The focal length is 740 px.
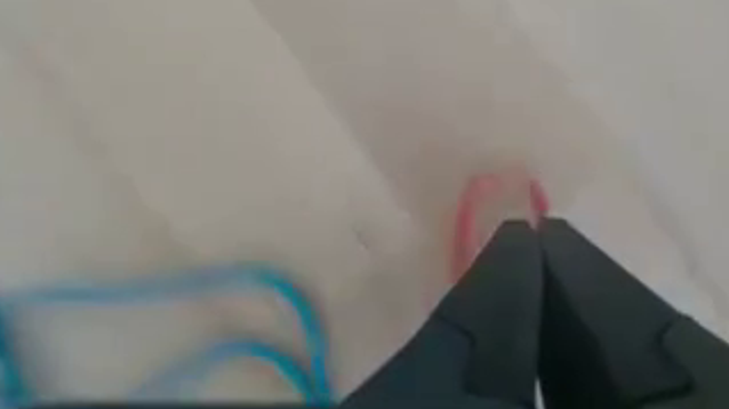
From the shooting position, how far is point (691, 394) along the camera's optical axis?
5.9cm

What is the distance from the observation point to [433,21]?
17.0 cm

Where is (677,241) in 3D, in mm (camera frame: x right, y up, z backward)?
(74, -9, -168)

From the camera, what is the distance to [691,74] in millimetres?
166

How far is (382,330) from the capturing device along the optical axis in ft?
0.569

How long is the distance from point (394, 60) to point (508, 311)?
105 mm

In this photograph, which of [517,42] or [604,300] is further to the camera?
[517,42]

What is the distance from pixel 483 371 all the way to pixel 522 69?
0.384 feet

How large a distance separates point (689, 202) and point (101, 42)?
5.53 inches

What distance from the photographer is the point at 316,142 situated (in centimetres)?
17.3

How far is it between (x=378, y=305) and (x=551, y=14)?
0.078m

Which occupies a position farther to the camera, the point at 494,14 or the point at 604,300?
the point at 494,14

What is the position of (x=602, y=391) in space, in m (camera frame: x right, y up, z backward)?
(0.022, -0.017, -0.068)

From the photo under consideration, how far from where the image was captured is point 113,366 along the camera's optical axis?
0.178 metres

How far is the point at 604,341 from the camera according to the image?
0.069 meters

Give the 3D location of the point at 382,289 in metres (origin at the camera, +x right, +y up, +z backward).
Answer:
(0.005, -0.019, -0.173)

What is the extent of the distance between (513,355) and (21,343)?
0.143 m

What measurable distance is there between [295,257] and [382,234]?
0.020 m

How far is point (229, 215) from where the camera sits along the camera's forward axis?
175 mm

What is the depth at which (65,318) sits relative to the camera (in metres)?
0.178
